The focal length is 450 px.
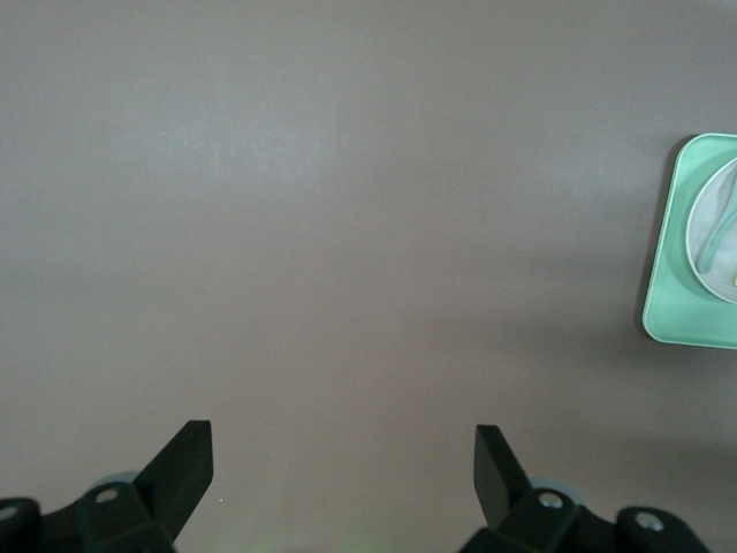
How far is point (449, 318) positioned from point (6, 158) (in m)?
0.624

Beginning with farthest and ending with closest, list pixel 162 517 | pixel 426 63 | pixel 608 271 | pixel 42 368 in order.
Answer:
pixel 42 368 > pixel 608 271 > pixel 426 63 > pixel 162 517

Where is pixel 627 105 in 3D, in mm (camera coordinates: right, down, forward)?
(313, -216, 543)

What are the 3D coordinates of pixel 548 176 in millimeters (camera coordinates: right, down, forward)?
(223, -132, 562)

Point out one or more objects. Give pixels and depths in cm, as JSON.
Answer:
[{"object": "tray", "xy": [674, 252], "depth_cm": 56.8}]

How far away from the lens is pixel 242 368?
0.626 metres

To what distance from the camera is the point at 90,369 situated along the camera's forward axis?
63.6 centimetres

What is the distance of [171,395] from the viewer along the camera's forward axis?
638 mm

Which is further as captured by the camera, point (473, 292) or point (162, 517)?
point (473, 292)

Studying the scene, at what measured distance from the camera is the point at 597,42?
53.2cm

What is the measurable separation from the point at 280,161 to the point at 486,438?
1.647 ft

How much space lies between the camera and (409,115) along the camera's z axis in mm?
555

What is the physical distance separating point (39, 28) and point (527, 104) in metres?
0.614

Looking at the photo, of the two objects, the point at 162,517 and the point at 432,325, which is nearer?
the point at 162,517

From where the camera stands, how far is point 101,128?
22.56 inches

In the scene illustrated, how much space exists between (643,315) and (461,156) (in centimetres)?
31.8

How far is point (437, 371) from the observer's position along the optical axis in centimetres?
61.6

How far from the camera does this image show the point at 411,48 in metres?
0.541
